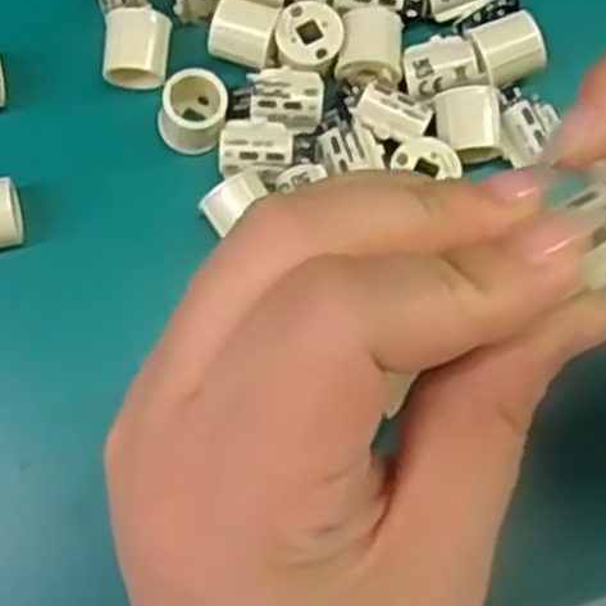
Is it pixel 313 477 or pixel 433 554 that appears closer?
pixel 313 477

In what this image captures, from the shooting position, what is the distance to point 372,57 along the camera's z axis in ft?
0.935

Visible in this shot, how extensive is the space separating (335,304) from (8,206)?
0.166 meters

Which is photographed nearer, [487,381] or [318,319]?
[318,319]

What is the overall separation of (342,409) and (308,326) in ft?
0.041

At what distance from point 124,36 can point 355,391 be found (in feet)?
0.602

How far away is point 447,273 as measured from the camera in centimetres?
14.0

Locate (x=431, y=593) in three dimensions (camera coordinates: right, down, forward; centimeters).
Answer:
(2.1, 4.7, 15.9)

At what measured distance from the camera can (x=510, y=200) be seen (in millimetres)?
157

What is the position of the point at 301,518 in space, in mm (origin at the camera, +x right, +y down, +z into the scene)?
(0, 30, 137)

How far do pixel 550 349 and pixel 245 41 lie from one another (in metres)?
0.161

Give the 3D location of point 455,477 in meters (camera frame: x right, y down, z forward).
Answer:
(0.024, 0.028, 0.158)

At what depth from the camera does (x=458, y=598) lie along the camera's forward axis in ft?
0.541

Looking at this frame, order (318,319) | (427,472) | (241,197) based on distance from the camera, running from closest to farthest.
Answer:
(318,319) < (427,472) < (241,197)

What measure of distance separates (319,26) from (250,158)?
45mm

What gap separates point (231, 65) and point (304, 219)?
0.158m

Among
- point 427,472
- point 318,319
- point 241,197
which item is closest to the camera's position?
point 318,319

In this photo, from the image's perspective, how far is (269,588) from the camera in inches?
5.55

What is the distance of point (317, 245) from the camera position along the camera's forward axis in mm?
143

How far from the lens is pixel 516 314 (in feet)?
0.461

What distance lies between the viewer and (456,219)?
0.501 ft

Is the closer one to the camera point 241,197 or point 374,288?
point 374,288

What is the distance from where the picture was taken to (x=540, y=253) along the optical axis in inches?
5.68
